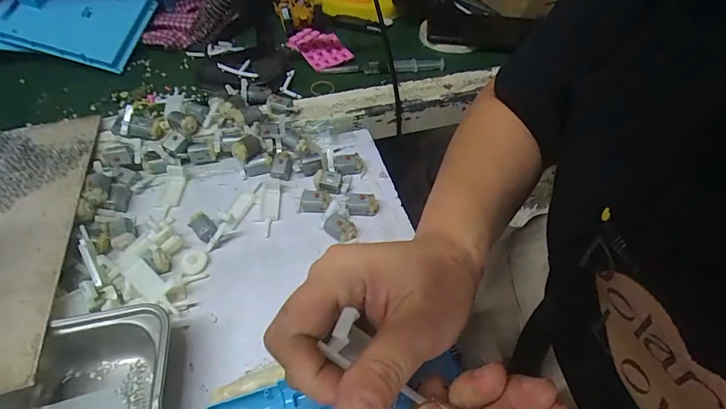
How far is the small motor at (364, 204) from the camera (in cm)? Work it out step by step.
Opposite edges: (345, 204), (378, 204)
Actual size: about 3.2 cm
Size in the image = 378 - 345 = 33 px
Focal length: about 400 px
Distance = focal length * actual size / size in the image = 400 * 3.2 / 33 = 38.8 cm
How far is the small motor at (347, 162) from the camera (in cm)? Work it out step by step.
Opposite edges: (333, 164), (364, 164)
Actual size: about 3.1 cm
Size in the image = 364 - 333 = 31 px
Distance = focal length * actual size / size in the image = 400 * 3.1 / 31 = 40.0 cm
